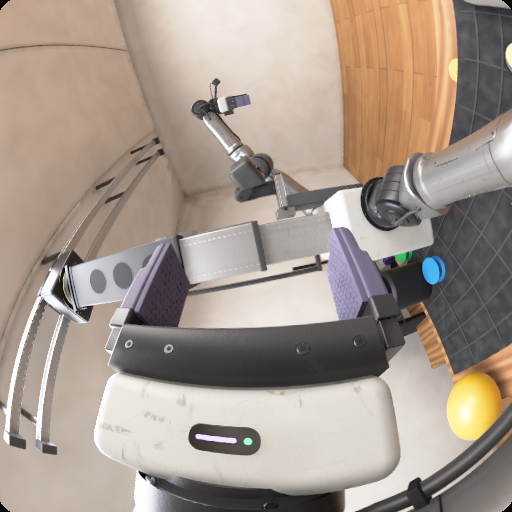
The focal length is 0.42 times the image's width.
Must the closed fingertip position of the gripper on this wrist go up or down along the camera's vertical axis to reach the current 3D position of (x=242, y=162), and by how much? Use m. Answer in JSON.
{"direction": "up", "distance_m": 0.242}

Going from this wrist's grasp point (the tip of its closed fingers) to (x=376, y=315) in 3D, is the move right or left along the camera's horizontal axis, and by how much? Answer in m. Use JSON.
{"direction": "right", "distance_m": 0.046}

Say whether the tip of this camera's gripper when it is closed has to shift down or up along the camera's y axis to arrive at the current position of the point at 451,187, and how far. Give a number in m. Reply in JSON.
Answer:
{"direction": "up", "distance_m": 0.088}

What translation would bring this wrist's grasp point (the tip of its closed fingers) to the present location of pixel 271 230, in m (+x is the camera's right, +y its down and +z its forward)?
(0.042, -0.068, 0.420)

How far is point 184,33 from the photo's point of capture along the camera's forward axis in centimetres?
149.3

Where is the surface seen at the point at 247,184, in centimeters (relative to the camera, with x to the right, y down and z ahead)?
(-2.2, -18.8, 54.3)

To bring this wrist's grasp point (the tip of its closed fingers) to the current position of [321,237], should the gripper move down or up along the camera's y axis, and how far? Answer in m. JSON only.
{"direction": "up", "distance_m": 0.051}

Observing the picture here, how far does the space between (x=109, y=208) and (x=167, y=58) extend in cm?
212.9

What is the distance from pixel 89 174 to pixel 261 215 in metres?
1.937

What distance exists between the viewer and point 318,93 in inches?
89.76

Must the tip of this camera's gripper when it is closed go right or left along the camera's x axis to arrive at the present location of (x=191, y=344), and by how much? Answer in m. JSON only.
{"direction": "left", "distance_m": 0.019}

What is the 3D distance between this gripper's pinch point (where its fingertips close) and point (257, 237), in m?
0.414

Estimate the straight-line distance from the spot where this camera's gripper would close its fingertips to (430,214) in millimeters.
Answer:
334

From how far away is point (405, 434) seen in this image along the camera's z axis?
0.823m

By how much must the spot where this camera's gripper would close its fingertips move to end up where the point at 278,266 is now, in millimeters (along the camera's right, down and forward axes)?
(215, 98, 1890)

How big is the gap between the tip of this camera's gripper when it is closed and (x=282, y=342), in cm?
7.5

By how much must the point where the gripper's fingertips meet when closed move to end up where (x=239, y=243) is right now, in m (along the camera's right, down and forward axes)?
(-0.040, -0.034, 0.416)

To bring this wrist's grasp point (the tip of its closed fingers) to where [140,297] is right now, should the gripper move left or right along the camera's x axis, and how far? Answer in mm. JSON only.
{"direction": "left", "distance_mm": 54}

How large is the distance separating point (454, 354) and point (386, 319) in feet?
2.956

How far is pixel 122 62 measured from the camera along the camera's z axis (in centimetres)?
142.3
